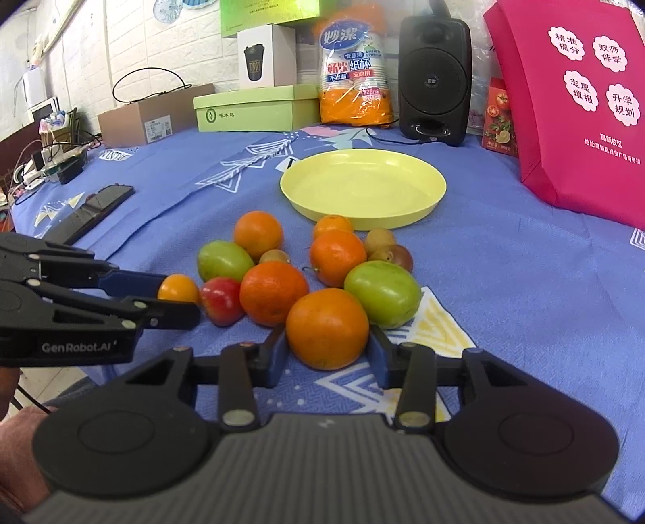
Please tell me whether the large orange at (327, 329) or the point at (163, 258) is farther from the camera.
The point at (163, 258)
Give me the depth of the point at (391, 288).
About 0.157 metres
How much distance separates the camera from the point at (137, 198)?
About 0.382 metres
